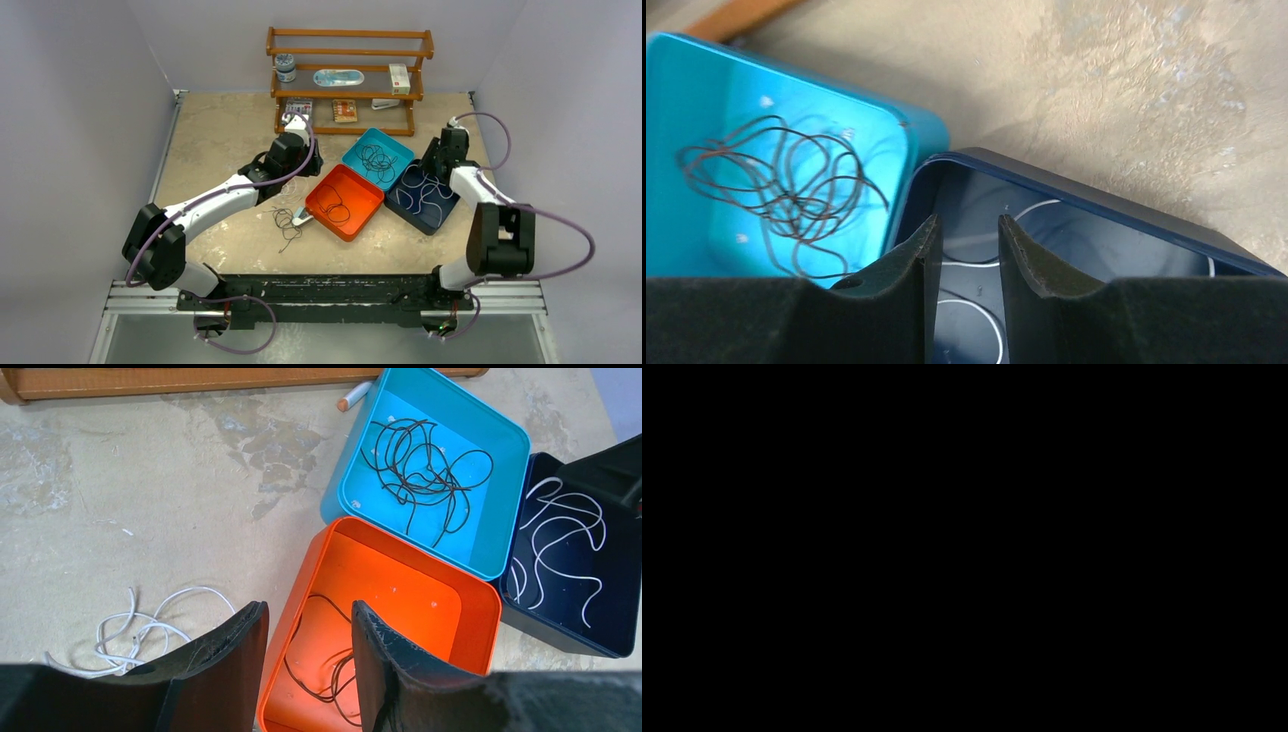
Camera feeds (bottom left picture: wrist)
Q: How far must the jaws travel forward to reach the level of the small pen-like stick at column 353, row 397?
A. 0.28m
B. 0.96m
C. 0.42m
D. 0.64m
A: A.
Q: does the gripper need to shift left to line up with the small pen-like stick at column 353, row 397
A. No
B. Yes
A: A.
